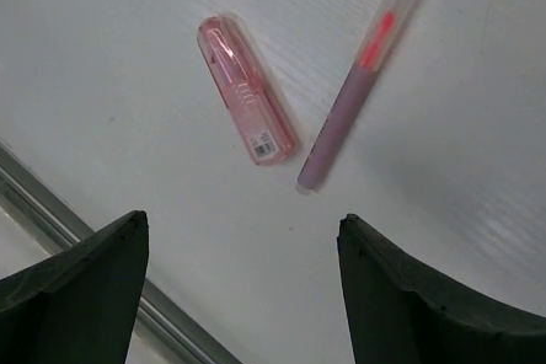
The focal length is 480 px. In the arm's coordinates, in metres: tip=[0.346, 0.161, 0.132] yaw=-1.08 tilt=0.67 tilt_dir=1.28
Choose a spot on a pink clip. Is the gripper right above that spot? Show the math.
Pink clip: pixel (246, 106)
Where the gripper would land: (363, 117)
Gap right in the image ≈ -0.061 m
Gap up in the image ≈ 0.000 m
Image right, in the arm's axes = (cos(yaw), sin(yaw)) = (cos(-1.08), sin(-1.08)) = (0.471, -0.882)
Image up, in the arm's axes = (-sin(yaw), cos(yaw)) = (0.882, 0.471)
Move = gap right · image right + gap up · image up = -0.061 · (0.471, -0.882) + 0.000 · (0.882, 0.471) = (-0.029, 0.054) m
New position = tip + move = (0.346, 0.161) + (-0.029, 0.054) = (0.317, 0.215) m
Length of the move = √((-0.029)² + 0.054²) = 0.061 m
Lined up (within 0.02 m)? 0.061 ≥ 0.02, so no
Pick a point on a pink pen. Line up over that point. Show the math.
Pink pen: pixel (357, 85)
Where the gripper would land: (363, 117)
Gap right in the image ≈ -0.002 m
Gap up in the image ≈ 0.018 m
Image right, in the arm's axes = (cos(yaw), sin(yaw)) = (cos(-1.08), sin(-1.08)) = (0.471, -0.882)
Image up, in the arm's axes = (-sin(yaw), cos(yaw)) = (0.882, 0.471)
Move = gap right · image right + gap up · image up = -0.002 · (0.471, -0.882) + 0.018 · (0.882, 0.471) = (0.015, 0.010) m
New position = tip + move = (0.346, 0.161) + (0.015, 0.010) = (0.361, 0.171) m
Length of the move = √(0.015² + 0.010²) = 0.018 m
Lined up to begin with (within 0.02 m)? 0.018 < 0.02, so yes
